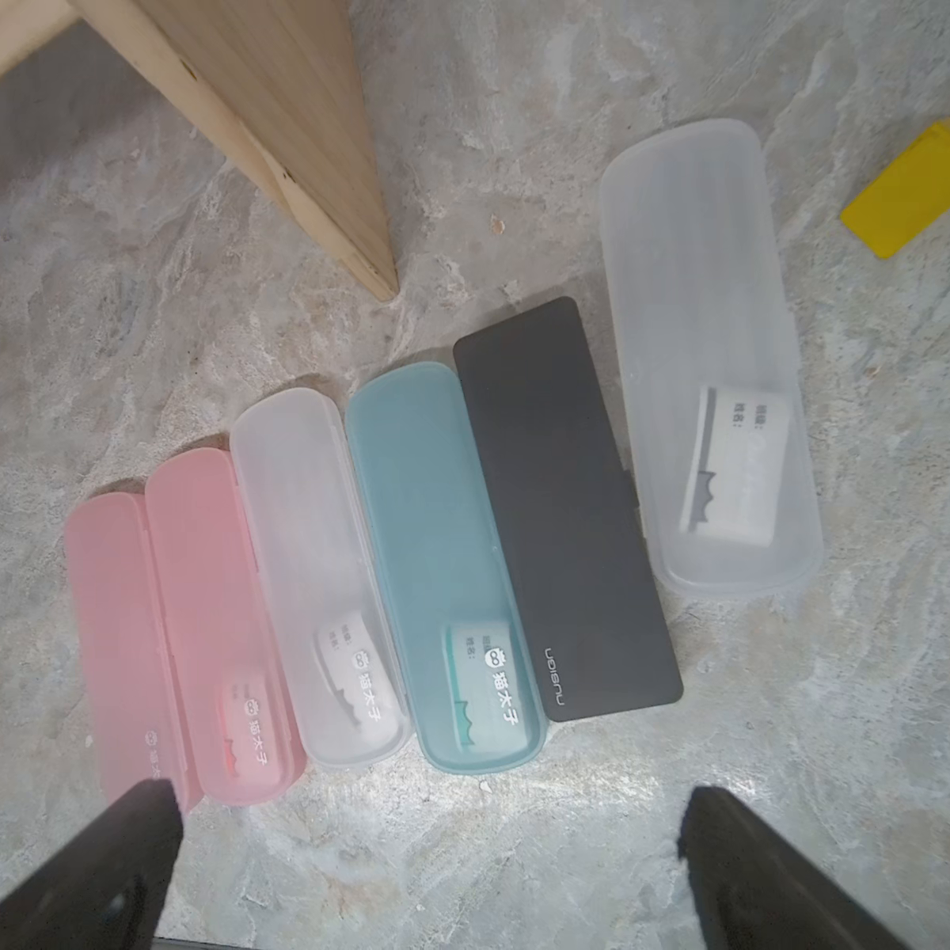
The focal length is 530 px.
**Question:** Compared with the left side of the image, does the right side show less or more of the pink pencil case at (241, 727)?
**Answer:** less

**Question:** Which side of the frame should the arm head for if it wants to touch the yellow block at (949, 160): right or left?
**Answer:** right

